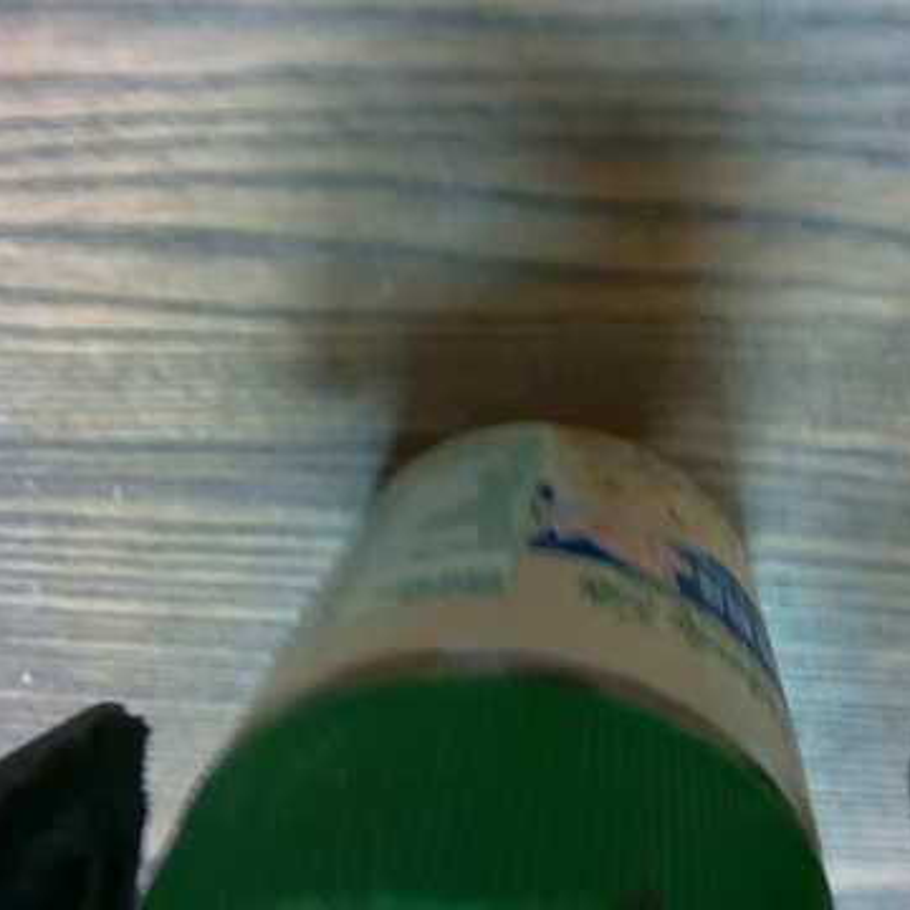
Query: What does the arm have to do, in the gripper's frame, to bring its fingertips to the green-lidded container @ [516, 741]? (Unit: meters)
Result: 0.002 metres to the left; 0.022 metres up; 0.021 metres back
